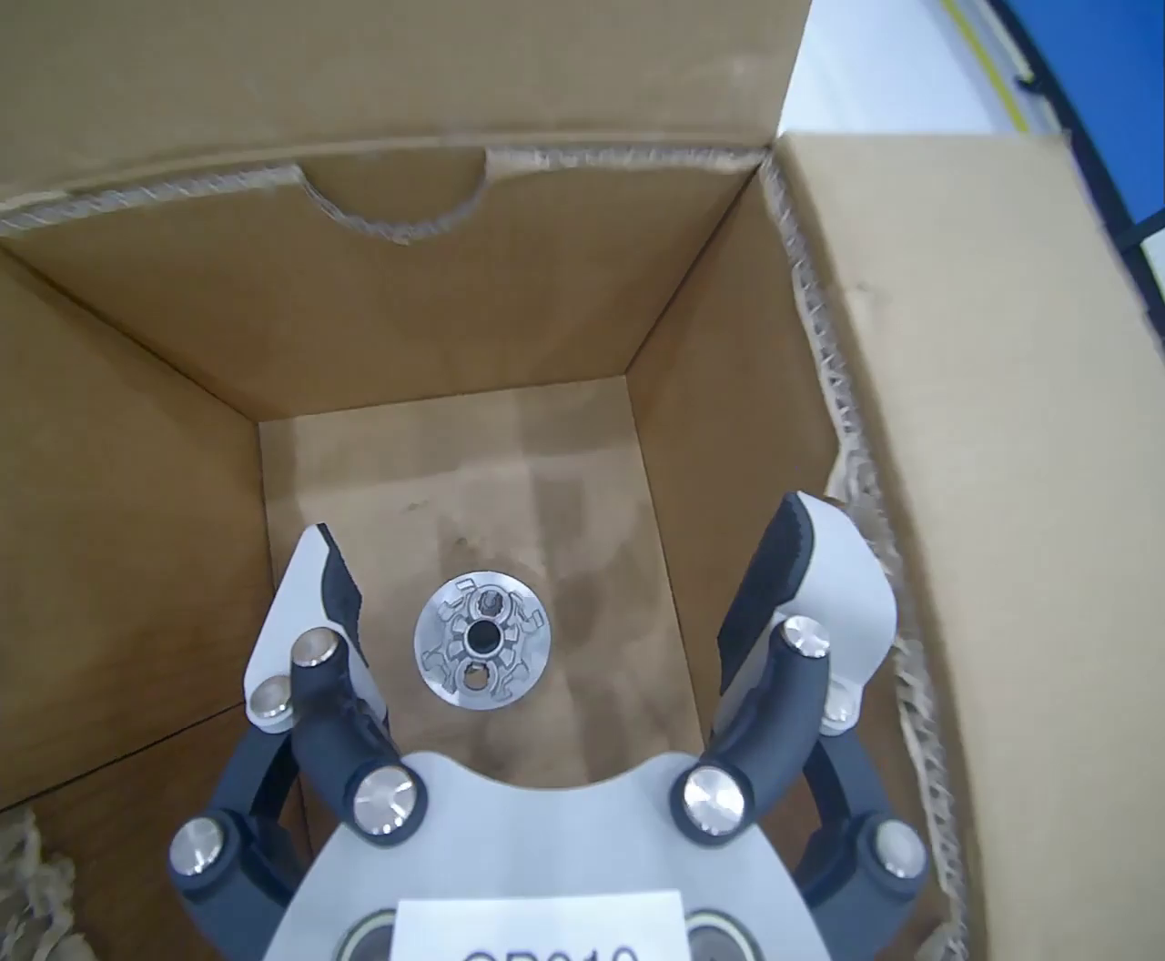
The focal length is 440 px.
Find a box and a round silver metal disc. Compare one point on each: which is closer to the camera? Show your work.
Box: pixel (459, 285), depth ~ 16.7 cm
Round silver metal disc: pixel (483, 632), depth ~ 23.7 cm
Comparison: 16.7 < 23.7
Closer to the camera: box
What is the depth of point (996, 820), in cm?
10.2
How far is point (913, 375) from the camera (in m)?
0.117
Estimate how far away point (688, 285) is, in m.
0.187
